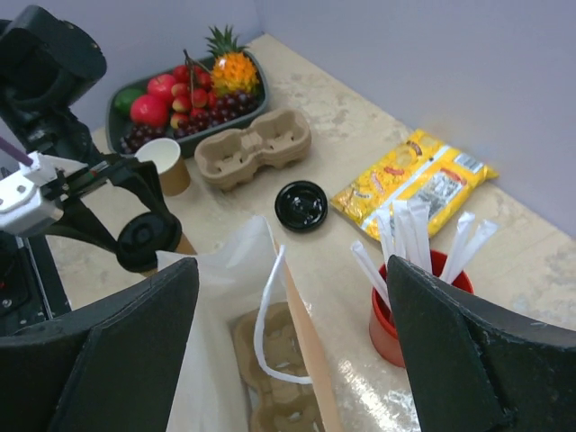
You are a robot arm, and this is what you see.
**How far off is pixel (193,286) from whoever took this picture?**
14.0 centimetres

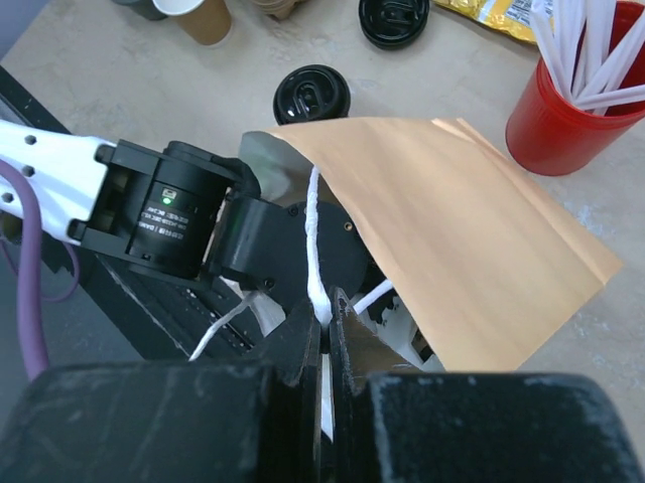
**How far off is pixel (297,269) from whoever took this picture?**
18.9 centimetres

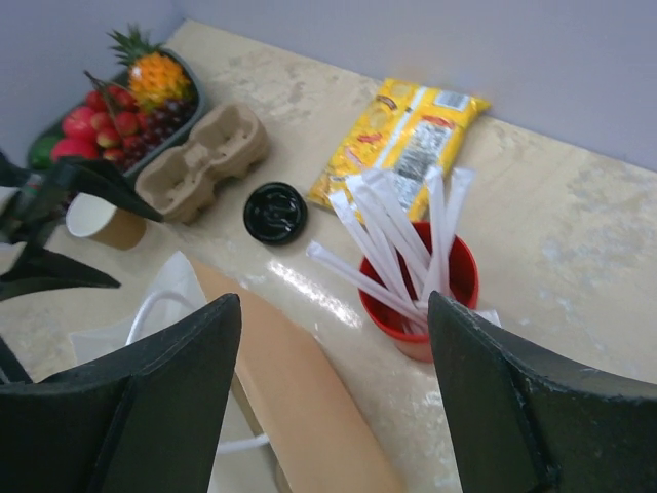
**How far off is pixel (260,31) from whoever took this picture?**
75.3 centimetres

